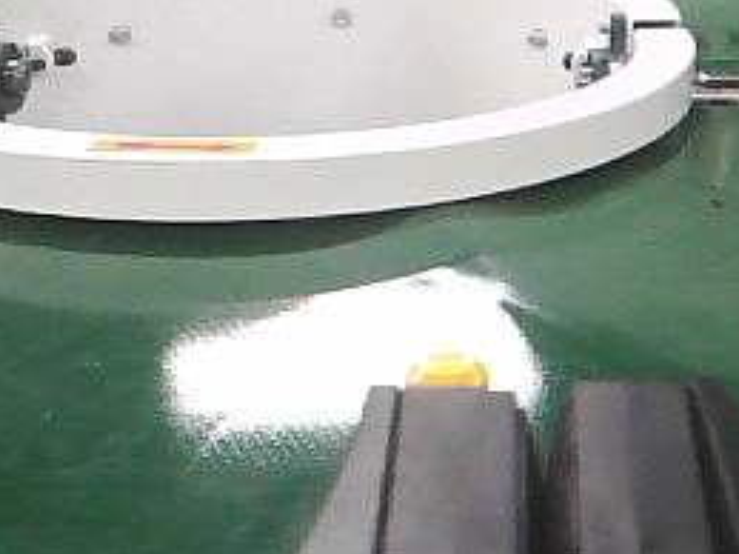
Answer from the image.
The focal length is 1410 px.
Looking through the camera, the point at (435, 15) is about 1263 millimeters away.
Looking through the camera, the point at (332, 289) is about 662 millimeters away.
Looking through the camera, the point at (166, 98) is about 1268 millimeters away.
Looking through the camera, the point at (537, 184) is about 784 millimeters away.
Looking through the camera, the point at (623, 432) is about 111 millimeters away.
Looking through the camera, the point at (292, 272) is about 681 millimeters away.
